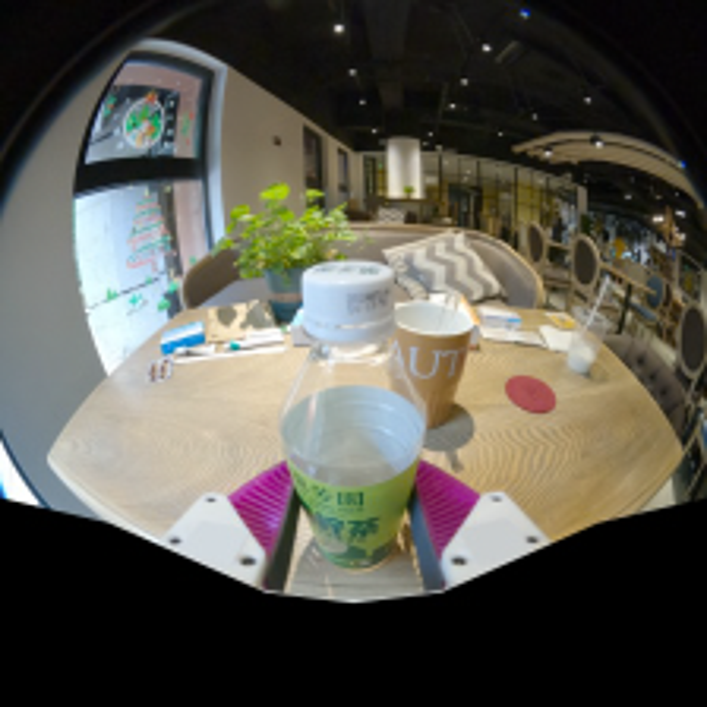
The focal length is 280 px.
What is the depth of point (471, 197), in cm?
499.5
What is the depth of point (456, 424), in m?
0.312
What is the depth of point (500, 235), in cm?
518.9
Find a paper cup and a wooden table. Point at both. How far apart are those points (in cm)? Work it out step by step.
Paper cup: at (433, 351), depth: about 24.9 cm
Wooden table: at (159, 427), depth: about 29.8 cm
Difference across the image: about 35.9 cm
Depth difference = 29.8 - 24.9 = 4.9 cm
Straight-line distance = sqrt(difference across the image^2 + depth difference^2) = sqrt(35.9^2 + 4.9^2) = 36.2 cm
